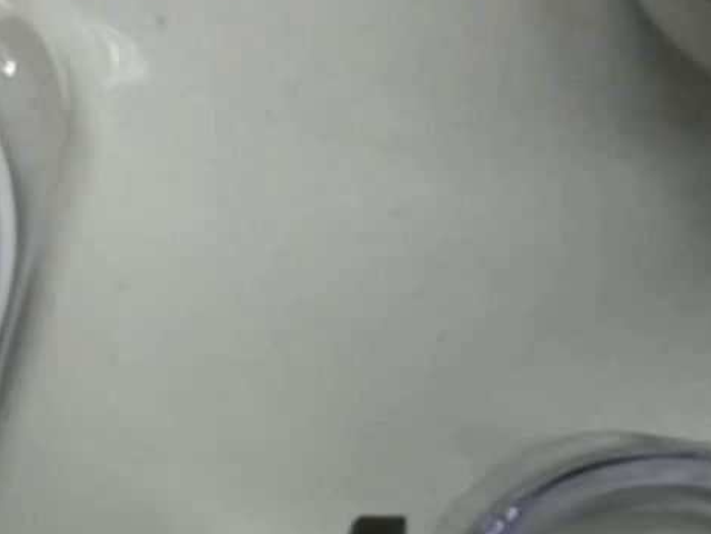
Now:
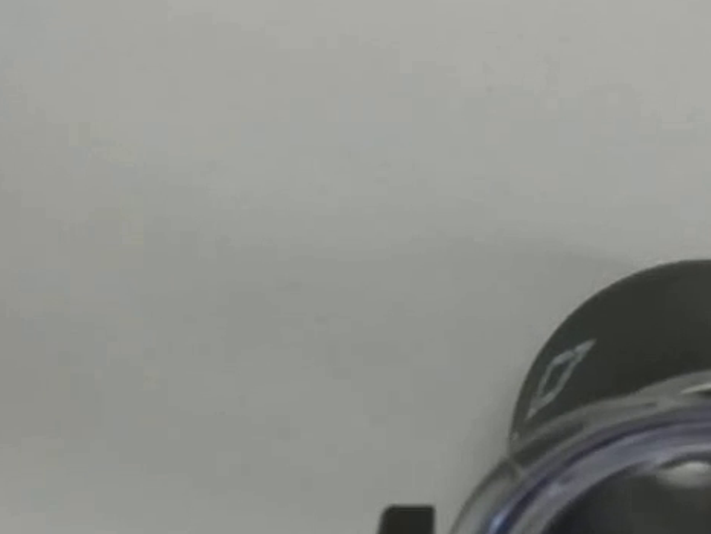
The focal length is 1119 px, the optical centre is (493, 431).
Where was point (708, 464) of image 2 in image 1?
moved
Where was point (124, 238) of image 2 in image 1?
out of view
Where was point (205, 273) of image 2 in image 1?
out of view
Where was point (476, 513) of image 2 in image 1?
moved
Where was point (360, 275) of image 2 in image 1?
out of view
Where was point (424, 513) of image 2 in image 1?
on the gripper
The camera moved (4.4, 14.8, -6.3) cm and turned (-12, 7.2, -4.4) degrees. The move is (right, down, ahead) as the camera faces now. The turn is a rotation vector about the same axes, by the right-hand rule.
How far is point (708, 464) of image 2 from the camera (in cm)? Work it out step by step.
In image 1: it moved, so can't triangulate
Depth: about 17.0 cm
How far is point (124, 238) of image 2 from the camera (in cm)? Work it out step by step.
In image 1: out of view, so can't triangulate
Depth: about 28.9 cm
